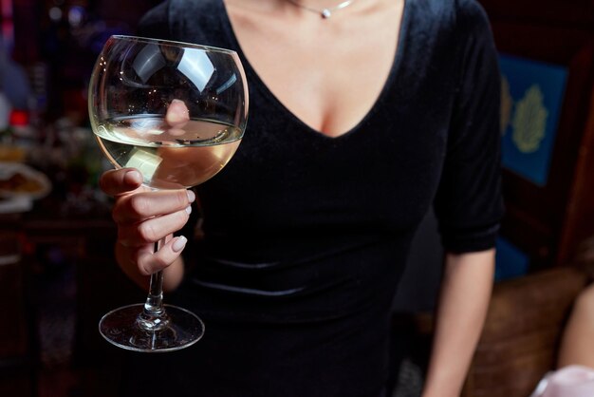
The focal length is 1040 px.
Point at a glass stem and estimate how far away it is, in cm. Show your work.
Pixel: (155, 300)
Edge pixels: (151, 330), (161, 238)
Apparent size = √((161 − 151)² + (330 − 238)²) = 93 px
Actual size ≈ 6.3 cm
Distance = focal length × actual size / apparent size = 1040 × 6.3 / 93 = 70.5 cm
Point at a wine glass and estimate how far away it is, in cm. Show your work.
Pixel: (165, 146)
Edge pixels: (151, 349), (171, 41)
Apparent size = √((171 − 151)² + (349 − 41)²) = 309 px
Actual size ≈ 19.6 cm
Distance = focal length × actual size / apparent size = 1040 × 19.6 / 309 = 66.0 cm
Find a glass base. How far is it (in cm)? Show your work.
Pixel: (151, 340)
Edge pixels: (99, 328), (203, 331)
Apparent size = √((203 − 99)² + (331 − 328)²) = 104 px
Actual size ≈ 7.3 cm
Distance = focal length × actual size / apparent size = 1040 × 7.3 / 104 = 73.0 cm
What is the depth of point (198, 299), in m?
0.897
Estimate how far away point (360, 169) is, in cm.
85.0
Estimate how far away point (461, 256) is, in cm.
93.9
